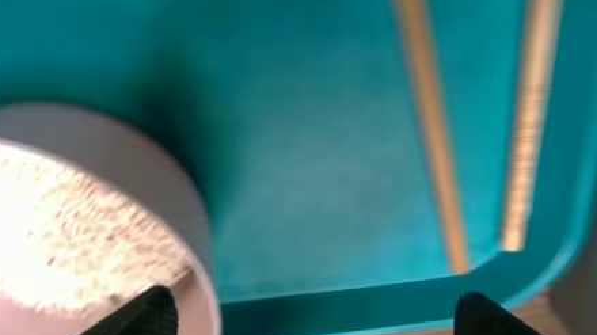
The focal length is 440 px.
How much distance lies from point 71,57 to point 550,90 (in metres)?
0.15

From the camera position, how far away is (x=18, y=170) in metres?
0.15

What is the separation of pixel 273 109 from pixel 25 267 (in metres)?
0.12

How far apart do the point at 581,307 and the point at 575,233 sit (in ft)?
0.12

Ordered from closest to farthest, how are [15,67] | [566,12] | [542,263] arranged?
[566,12] → [15,67] → [542,263]

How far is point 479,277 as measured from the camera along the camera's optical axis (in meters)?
0.18

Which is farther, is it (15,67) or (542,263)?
(542,263)

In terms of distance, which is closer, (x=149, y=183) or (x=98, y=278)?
(x=149, y=183)

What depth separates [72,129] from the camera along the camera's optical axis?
0.14 m

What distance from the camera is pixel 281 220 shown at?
174mm

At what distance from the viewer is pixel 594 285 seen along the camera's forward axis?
6.34 inches

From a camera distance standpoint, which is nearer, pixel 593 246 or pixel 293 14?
pixel 293 14

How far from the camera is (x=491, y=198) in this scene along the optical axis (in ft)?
0.54

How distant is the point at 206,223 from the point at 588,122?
0.13 m

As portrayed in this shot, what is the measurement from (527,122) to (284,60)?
0.276 ft

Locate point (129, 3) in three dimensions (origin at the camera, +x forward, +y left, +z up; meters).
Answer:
(0.133, 0.051, 0.050)

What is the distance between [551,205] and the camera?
158 millimetres

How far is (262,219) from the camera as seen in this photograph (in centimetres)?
17.4

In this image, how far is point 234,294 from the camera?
0.641ft

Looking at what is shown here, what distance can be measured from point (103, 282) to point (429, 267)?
0.433ft

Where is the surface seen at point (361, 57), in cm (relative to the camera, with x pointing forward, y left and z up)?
(13.9, -2.0, 3.5)

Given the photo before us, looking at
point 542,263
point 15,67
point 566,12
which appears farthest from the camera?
point 542,263

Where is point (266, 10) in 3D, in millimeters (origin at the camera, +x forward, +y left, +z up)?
(133, 10, 48)
